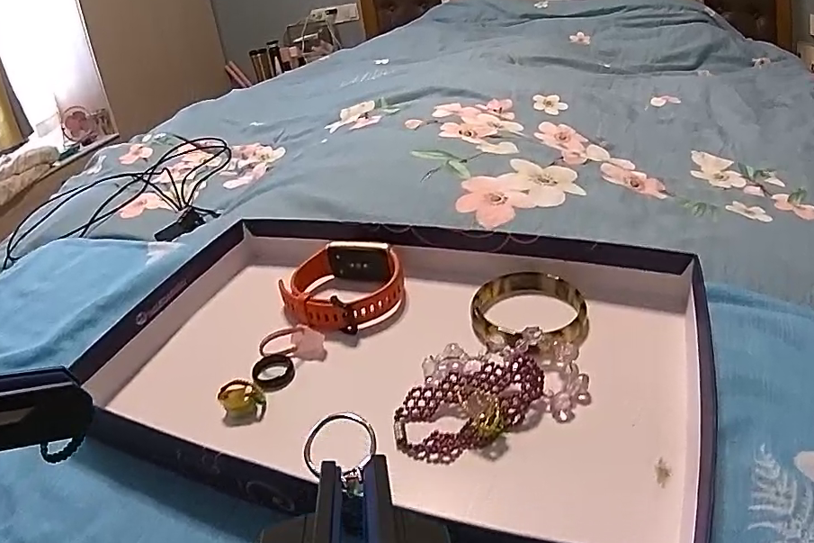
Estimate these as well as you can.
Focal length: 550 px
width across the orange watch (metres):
0.071
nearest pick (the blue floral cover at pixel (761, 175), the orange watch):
orange watch
